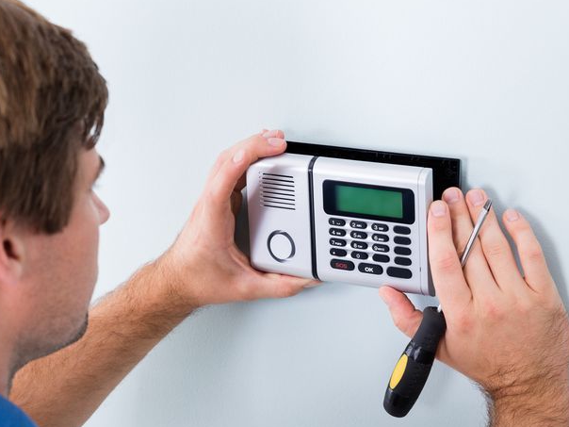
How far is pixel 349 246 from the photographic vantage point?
0.84 meters

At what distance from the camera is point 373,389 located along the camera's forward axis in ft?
2.99

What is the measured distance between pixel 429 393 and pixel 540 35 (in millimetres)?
353

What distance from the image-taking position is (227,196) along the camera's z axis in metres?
0.84

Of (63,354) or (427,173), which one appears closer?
(427,173)

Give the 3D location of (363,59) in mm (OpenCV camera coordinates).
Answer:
(68, -133, 804)

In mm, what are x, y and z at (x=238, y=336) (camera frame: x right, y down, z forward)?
(-48, 130, 959)

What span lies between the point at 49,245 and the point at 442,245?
33 centimetres

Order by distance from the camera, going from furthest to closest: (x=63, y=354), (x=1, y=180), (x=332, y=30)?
(x=63, y=354)
(x=332, y=30)
(x=1, y=180)

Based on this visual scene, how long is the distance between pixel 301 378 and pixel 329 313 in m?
0.08

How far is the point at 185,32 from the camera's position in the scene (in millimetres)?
876

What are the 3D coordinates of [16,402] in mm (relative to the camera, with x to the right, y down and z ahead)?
(-305, 215, 1023)

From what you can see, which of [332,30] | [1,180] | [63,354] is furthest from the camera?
[63,354]

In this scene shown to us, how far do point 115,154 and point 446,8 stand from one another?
381 mm

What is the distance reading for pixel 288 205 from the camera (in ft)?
2.76

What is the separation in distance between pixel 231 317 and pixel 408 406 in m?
0.23

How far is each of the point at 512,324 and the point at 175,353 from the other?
386 mm

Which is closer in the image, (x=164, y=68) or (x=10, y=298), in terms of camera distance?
(x=10, y=298)

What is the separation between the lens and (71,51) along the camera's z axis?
29.1 inches

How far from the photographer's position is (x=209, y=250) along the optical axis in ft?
2.89

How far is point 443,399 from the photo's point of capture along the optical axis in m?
0.88

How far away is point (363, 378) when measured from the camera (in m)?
0.91

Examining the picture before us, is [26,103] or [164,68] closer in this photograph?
[26,103]
